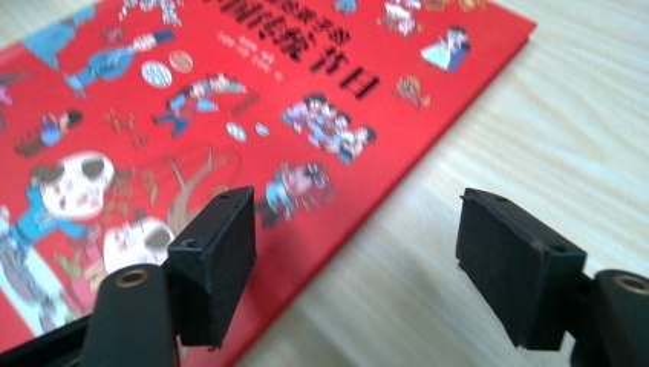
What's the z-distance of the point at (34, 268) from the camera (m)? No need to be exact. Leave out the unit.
0.11
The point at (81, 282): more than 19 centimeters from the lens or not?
No
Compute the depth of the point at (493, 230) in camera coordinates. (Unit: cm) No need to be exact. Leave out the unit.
8
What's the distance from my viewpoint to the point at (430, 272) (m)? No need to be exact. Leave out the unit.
0.12
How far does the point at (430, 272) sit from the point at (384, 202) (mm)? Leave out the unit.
30
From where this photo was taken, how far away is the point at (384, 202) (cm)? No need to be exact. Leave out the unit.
13
